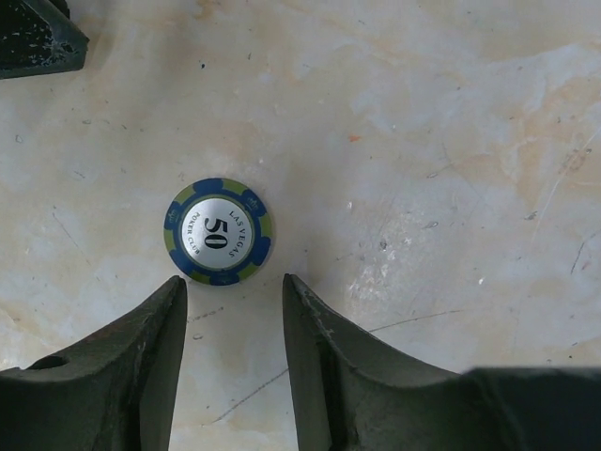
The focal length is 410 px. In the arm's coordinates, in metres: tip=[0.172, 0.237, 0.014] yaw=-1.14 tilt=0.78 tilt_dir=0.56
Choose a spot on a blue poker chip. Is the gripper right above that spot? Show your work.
Blue poker chip: at (219, 225)
Going straight down, the gripper lands at: (235, 282)
Error right in the picture: about -0.007 m
Error up in the picture: about 0.022 m
Picture right, in the arm's axes = (cos(yaw), sin(yaw)) = (cos(-1.14), sin(-1.14)) = (0.418, -0.909)
Picture up, in the arm's axes = (-sin(yaw), cos(yaw)) = (0.909, 0.418)
Move = error right * picture right + error up * picture up = -0.007 * (0.418, -0.909) + 0.022 * (0.909, 0.418) = (0.017, 0.016) m
New position = tip + move = (0.172, 0.237) + (0.017, 0.016) = (0.189, 0.253) m
Length of the move = sqrt(0.017^2 + 0.016^2) = 0.023 m
Lined up (within 0.02 m)? 0.023 >= 0.02, so no
